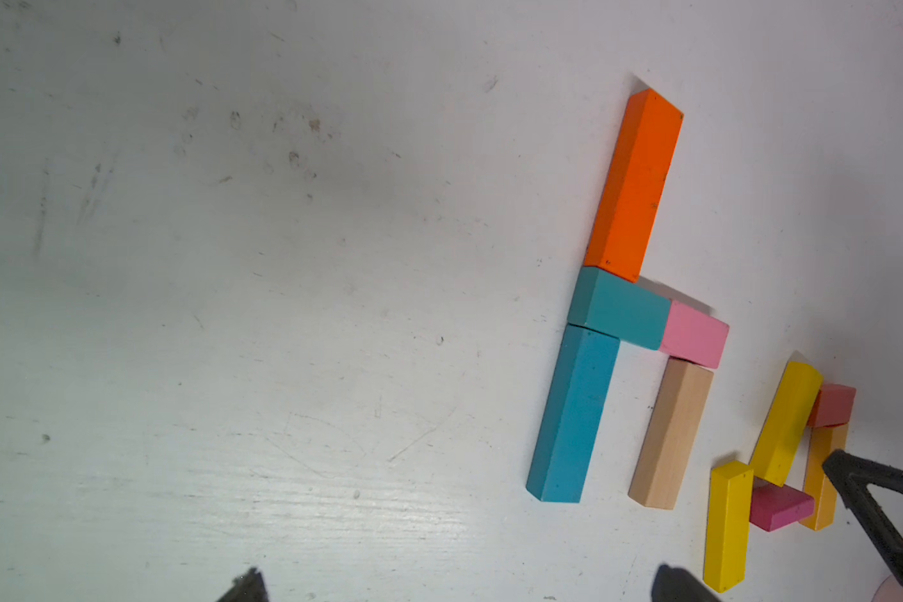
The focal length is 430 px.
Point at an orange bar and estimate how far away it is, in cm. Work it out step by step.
Location: (652, 120)
Endpoints: (607, 176), (662, 191)
Size in the image = sqrt((662 - 607)^2 + (191 - 176)^2) = 57 px
Real size: about 3.1 cm
Depth = focal length * real size / size in the image = 430 * 3.1 / 57 = 23.4 cm
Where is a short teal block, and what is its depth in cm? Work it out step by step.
Location: (588, 349)
Endpoints: (550, 501), (593, 331)
Size in the image = sqrt((593 - 550)^2 + (501 - 331)^2) = 175 px
Real size: about 8.9 cm
Depth = focal length * real size / size in the image = 430 * 8.9 / 175 = 21.9 cm
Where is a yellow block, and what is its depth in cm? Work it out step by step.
Location: (780, 435)
Endpoints: (765, 480), (806, 364)
Size in the image = sqrt((806 - 765)^2 + (480 - 364)^2) = 123 px
Real size: about 8.8 cm
Depth = focal length * real size / size in the image = 430 * 8.8 / 123 = 30.8 cm
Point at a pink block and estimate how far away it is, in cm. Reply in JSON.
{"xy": [695, 335], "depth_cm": 26.3}
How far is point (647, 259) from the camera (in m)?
0.255
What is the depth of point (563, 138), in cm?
21.4
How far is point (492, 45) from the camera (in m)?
0.191
